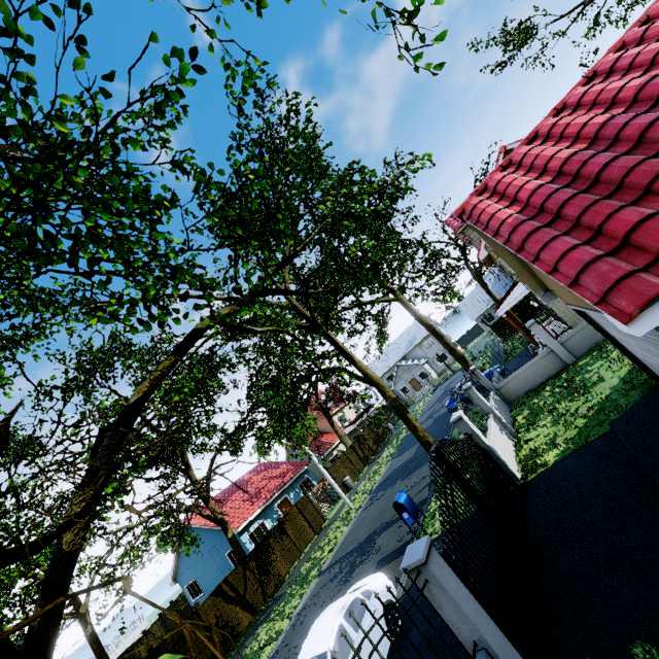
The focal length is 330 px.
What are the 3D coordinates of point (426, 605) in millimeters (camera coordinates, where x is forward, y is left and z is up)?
(7980, -2357, -6696)

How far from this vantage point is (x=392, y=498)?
17438 mm

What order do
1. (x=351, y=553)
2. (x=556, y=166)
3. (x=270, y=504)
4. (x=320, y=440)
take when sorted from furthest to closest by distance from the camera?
(x=320, y=440) > (x=270, y=504) > (x=351, y=553) > (x=556, y=166)

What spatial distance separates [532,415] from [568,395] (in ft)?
5.32

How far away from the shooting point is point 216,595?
1677 cm

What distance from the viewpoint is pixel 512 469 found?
9516mm

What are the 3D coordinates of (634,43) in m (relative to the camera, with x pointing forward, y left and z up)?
(5.05, -4.68, 4.38)

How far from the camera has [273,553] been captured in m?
20.1

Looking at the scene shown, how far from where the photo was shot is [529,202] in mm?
5008

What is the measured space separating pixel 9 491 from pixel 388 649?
352 inches

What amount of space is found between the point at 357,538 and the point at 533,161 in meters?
17.1

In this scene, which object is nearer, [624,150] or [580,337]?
[624,150]

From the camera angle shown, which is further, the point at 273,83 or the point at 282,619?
the point at 282,619

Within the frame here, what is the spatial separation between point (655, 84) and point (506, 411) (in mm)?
12620

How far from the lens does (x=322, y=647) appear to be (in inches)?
278

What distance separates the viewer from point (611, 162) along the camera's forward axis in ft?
13.4

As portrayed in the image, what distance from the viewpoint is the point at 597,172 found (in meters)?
4.16

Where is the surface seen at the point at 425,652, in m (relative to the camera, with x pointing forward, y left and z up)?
(6.75, -1.97, -6.62)

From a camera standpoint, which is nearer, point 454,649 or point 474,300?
point 454,649

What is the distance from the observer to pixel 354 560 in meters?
14.1

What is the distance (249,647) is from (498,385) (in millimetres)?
15975

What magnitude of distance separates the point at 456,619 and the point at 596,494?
4429mm

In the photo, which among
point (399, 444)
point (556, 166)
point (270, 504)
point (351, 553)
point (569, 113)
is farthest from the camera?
point (399, 444)
